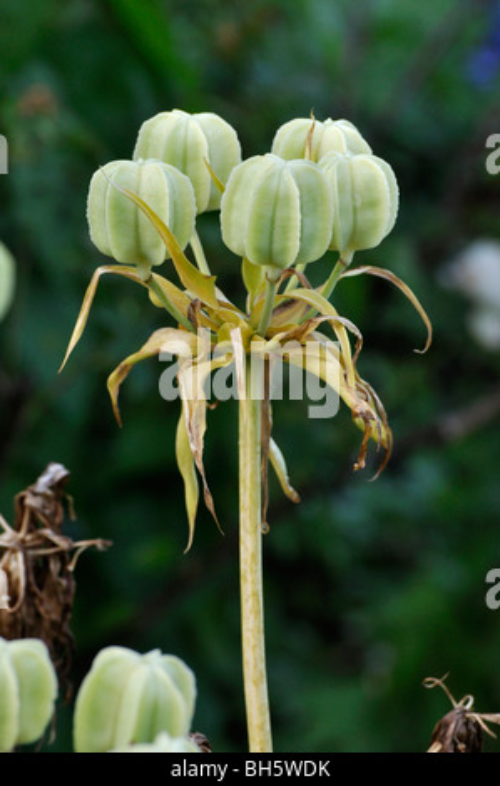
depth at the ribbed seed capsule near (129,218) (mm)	453
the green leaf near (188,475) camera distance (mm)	455
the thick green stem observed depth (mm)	421
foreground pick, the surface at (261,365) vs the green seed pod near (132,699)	green seed pod near (132,699)
